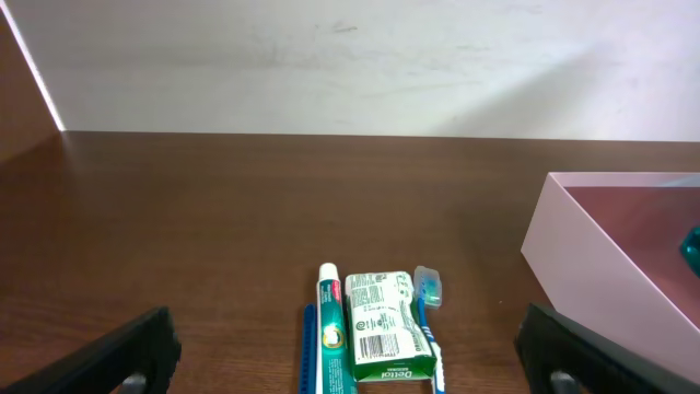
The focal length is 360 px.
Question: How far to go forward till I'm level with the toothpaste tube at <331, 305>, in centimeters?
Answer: roughly 14.5 centimeters

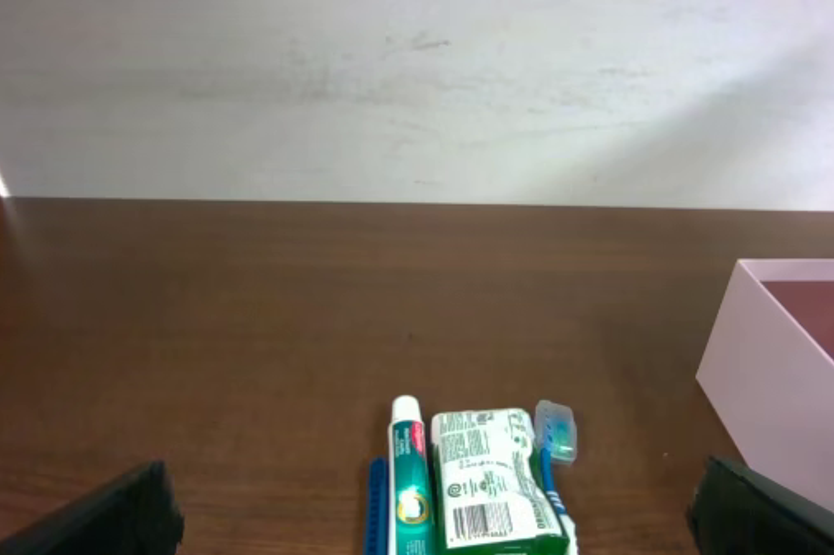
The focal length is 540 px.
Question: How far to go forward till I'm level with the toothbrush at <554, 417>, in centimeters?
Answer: roughly 18.6 centimeters

